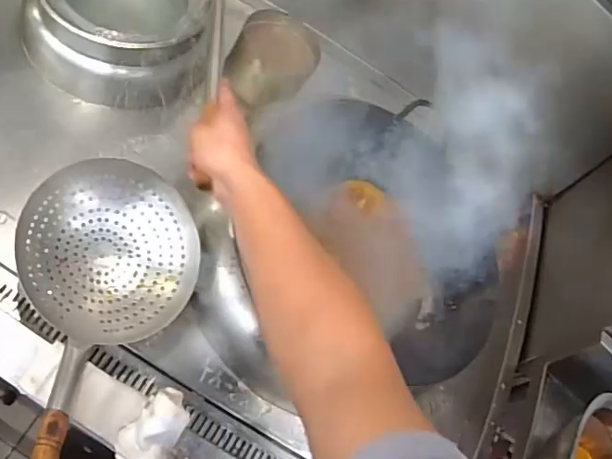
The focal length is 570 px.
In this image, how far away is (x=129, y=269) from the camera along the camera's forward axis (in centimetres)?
78.2

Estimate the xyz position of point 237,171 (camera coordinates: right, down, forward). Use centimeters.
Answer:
(-6.7, -5.7, 55.9)

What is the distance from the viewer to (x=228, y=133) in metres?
0.576

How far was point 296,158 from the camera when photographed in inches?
33.80

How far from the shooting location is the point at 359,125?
92.2cm

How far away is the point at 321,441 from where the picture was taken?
0.396 meters

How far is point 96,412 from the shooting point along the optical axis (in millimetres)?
670

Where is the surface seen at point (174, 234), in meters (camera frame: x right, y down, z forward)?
(-0.189, 0.007, 0.804)

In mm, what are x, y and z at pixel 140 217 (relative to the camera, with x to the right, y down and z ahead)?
(-238, -17, 794)

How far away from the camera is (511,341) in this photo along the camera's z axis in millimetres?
1092

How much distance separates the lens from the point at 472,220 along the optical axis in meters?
0.875

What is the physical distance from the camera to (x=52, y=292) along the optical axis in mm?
711
